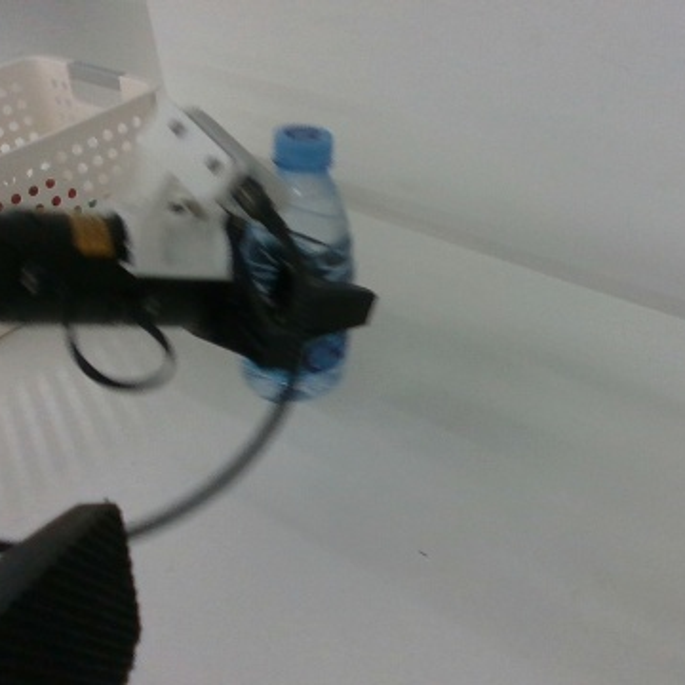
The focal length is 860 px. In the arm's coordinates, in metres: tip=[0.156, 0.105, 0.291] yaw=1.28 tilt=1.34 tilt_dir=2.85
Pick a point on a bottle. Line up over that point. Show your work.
Bottle: pixel (316, 217)
Going straight down, the gripper lands: below the picture
Error right in the picture ≈ -0.061 m
Error up in the picture ≈ 0.332 m
Picture right, in the arm's axes = (cos(yaw), sin(yaw)) = (cos(1.28), sin(1.28)) = (0.287, 0.958)
Picture up, in the arm's axes = (-sin(yaw), cos(yaw)) = (-0.958, 0.287)
Move = error right × picture right + error up × picture up = -0.061 × (0.287, 0.958) + 0.332 × (-0.958, 0.287) = (-0.336, 0.037) m
Target = tip + move = (0.156, 0.105) + (-0.336, 0.037) = (-0.180, 0.142) m
Distance to move = √((-0.336)² + 0.037²) = 0.338 m
Lined up already (within 0.02 m)? 0.338 ≥ 0.02, so no
